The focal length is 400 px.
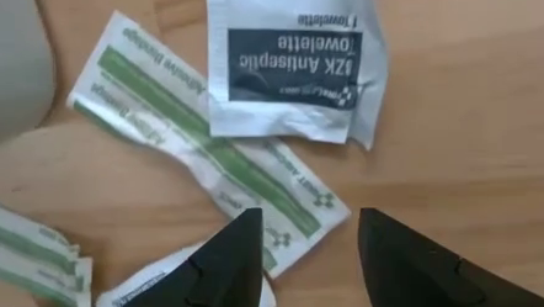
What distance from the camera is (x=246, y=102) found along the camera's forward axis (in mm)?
115

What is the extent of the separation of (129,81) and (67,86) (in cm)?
2.3

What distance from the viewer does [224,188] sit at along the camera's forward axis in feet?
0.415

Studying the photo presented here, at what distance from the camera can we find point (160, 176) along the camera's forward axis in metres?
0.132

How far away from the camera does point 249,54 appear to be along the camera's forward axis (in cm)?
11.0

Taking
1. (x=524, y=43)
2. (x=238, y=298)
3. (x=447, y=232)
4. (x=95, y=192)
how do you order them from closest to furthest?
(x=238, y=298)
(x=524, y=43)
(x=447, y=232)
(x=95, y=192)

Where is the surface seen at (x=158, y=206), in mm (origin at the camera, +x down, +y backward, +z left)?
(18, -136, 39)

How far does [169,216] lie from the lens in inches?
5.37

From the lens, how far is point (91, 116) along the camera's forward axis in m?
0.130

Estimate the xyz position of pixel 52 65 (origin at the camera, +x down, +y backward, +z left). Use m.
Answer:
(-0.027, -0.123, 0.068)

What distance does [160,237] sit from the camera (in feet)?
0.460

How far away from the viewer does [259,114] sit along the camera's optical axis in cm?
11.5

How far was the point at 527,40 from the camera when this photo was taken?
93 mm

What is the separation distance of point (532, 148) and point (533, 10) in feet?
0.113

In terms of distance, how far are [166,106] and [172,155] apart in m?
0.016

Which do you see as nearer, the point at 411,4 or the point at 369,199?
the point at 411,4

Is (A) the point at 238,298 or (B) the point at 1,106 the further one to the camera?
(B) the point at 1,106

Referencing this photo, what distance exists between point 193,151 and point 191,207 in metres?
0.021

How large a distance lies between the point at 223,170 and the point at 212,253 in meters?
0.049

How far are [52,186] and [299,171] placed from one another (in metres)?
0.091

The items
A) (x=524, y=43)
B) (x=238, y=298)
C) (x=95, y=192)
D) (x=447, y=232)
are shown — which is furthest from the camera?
(x=95, y=192)

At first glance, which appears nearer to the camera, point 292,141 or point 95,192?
point 292,141

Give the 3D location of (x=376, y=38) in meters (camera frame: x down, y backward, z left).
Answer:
(-0.029, -0.101, -0.026)
